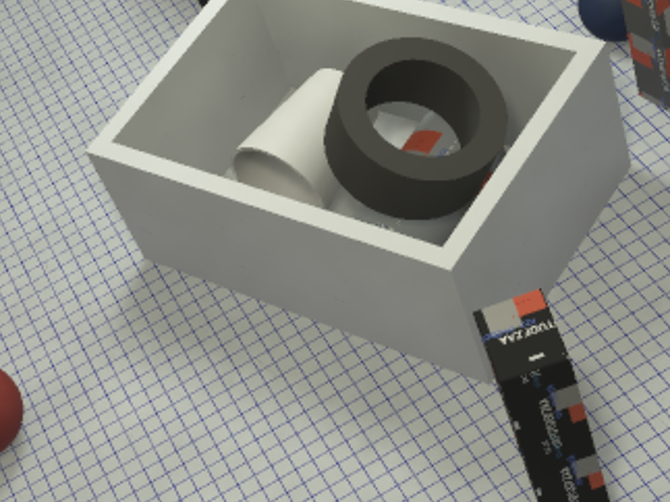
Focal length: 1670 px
From the camera, how far is the box at (546, 415)?
=> roughly 904 mm
Judging from the image, how far is the box at (546, 415) from pixel (569, 11)?
=> roughly 479 mm
How far off is pixel (148, 160) from whoever took this picture?
=> roughly 1136 mm
What's the z-distance of pixel (664, 94) from the camera?
=> roughly 1188 mm
Need depth of pixel (583, 75) from the camera.
=> roughly 1078 mm
